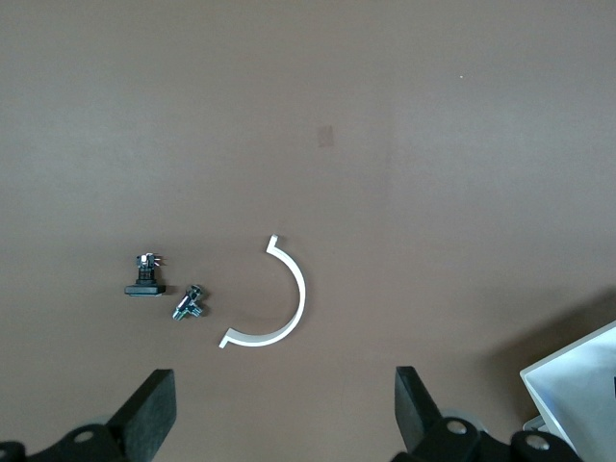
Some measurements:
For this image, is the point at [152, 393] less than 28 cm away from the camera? yes
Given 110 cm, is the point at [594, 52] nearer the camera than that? yes
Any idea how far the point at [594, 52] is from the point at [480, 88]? around 16.5 cm
